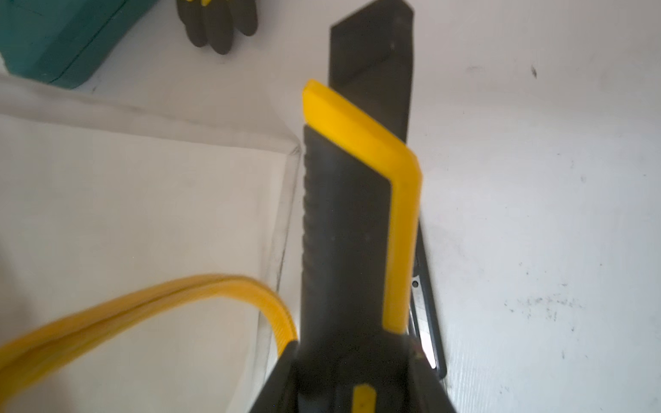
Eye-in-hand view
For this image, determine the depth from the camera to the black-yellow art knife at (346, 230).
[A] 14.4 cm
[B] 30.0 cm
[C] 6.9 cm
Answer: [C] 6.9 cm
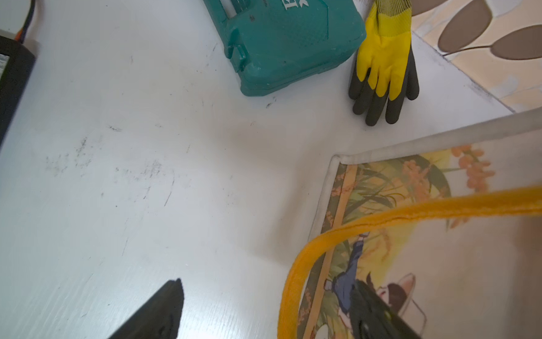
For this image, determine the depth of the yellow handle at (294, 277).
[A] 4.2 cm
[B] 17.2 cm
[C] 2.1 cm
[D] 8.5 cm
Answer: [B] 17.2 cm
